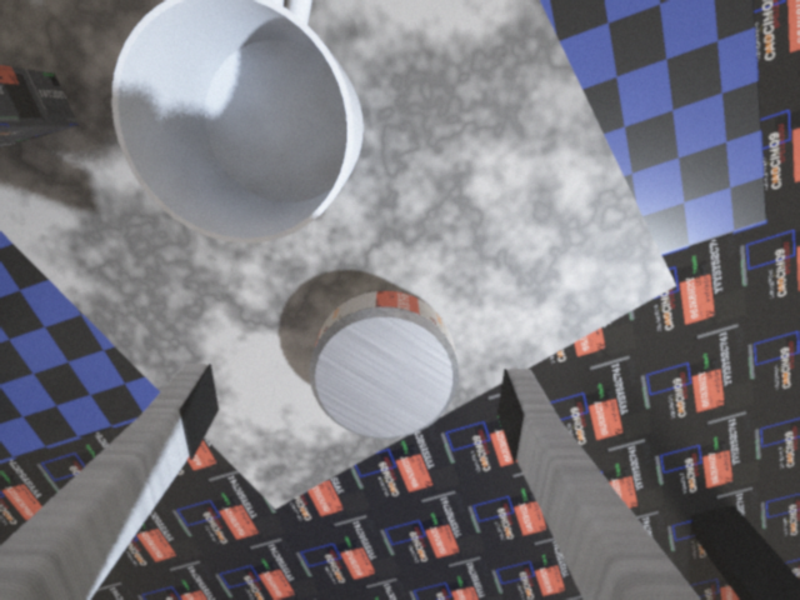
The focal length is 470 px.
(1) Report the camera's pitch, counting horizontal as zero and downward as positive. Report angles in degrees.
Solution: 69
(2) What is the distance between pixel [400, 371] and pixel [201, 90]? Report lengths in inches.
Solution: 6.9
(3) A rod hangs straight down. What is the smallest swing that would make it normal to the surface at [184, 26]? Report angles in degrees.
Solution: 89
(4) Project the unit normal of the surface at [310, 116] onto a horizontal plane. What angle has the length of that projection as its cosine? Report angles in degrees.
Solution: 90
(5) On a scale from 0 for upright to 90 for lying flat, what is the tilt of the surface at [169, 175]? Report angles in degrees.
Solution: 1
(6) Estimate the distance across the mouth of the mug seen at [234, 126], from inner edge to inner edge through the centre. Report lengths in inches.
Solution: 3.2
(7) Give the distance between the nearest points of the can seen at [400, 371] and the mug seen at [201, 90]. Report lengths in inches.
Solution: 2.3
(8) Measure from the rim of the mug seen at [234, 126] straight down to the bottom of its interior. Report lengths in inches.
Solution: 3.0
